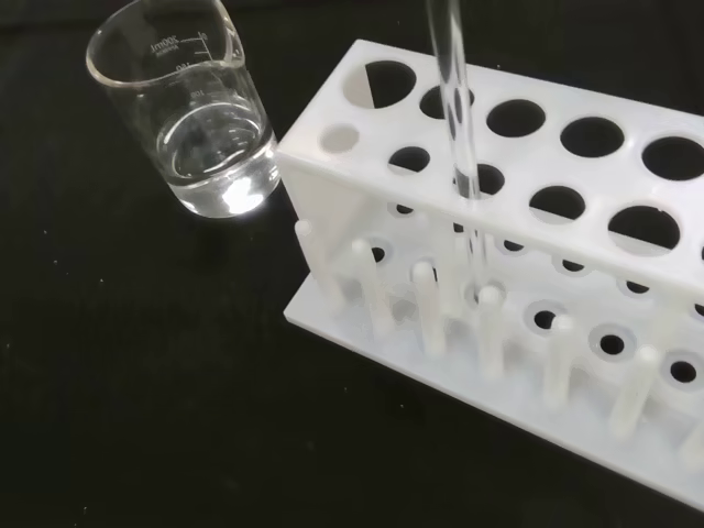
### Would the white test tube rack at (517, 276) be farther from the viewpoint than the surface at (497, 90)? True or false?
true

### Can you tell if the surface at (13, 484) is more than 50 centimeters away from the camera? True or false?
false

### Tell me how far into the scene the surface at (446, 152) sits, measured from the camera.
around 24.9 centimeters

